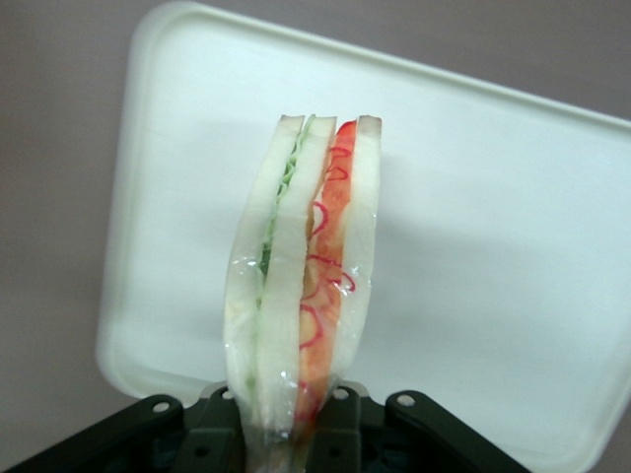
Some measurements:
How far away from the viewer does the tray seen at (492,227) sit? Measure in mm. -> 258
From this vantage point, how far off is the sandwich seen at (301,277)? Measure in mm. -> 129
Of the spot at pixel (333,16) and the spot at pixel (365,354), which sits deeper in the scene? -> spot at pixel (365,354)
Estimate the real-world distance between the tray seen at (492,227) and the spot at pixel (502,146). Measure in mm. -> 53
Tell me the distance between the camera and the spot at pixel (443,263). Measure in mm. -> 264
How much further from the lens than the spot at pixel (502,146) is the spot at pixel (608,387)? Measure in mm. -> 42
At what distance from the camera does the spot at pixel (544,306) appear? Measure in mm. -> 272
